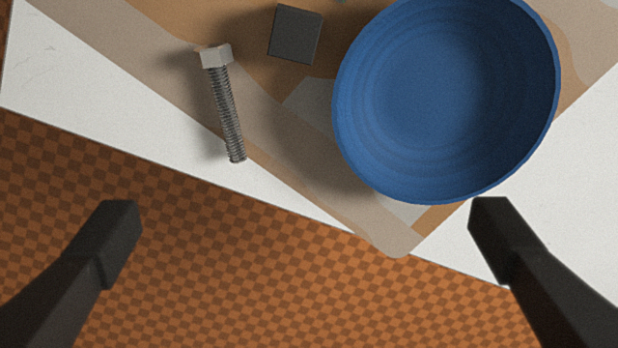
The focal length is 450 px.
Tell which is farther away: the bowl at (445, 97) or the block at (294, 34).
Ranking the bowl at (445, 97) and the block at (294, 34) by depth, the farther comes out as the bowl.
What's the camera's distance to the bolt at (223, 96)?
Looking through the camera, the bolt at (223, 96) is about 26.2 cm away.
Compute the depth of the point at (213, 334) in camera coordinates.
The estimated depth of the point at (213, 334) from the camera is 118.4 cm.
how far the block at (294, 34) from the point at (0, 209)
Between the block at (294, 34) and the point at (0, 209), the distance is 103.4 cm.
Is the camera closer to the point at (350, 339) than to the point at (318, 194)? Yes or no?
no
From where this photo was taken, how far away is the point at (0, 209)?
Measured from the camera, the point at (0, 209) is 100.1 cm away.
